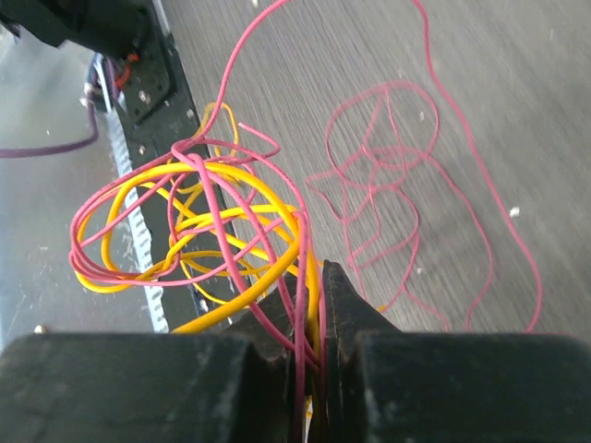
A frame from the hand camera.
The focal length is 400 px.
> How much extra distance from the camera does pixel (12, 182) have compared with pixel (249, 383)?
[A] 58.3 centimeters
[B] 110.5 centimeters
[A]
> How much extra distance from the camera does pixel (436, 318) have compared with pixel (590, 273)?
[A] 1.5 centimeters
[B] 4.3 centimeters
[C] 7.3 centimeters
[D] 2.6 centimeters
[B]
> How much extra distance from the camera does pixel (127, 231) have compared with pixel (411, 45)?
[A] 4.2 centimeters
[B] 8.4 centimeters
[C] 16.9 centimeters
[C]
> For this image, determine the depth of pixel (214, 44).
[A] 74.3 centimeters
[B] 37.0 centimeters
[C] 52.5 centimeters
[B]
